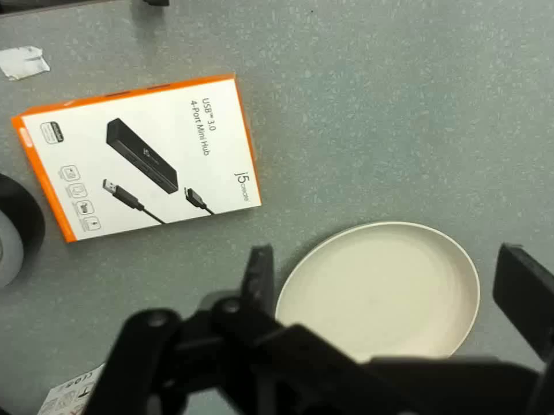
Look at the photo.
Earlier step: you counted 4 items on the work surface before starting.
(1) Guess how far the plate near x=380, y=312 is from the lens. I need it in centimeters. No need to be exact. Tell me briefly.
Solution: From the viewpoint of this photo, the plate near x=380, y=312 is 54cm away.
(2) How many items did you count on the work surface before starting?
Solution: I counted 4 items on the work surface before starting.
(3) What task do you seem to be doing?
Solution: Unclear, perhaps tabletop pick-and-place
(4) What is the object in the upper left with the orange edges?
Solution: A USB hub box
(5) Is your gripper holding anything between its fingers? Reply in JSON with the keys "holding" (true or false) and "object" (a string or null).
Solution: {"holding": false, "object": null}
